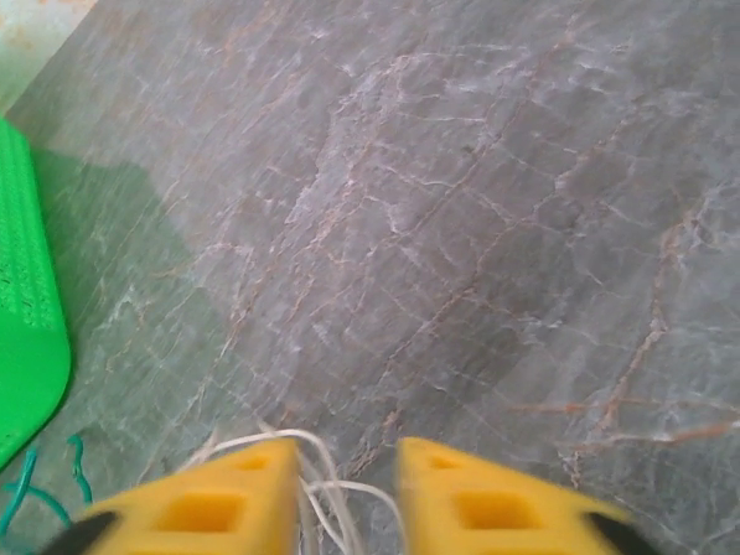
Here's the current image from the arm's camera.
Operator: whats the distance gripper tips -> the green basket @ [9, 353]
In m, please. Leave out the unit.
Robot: 0.219
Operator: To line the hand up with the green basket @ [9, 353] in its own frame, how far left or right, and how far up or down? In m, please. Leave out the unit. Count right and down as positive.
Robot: -0.167, 0.064
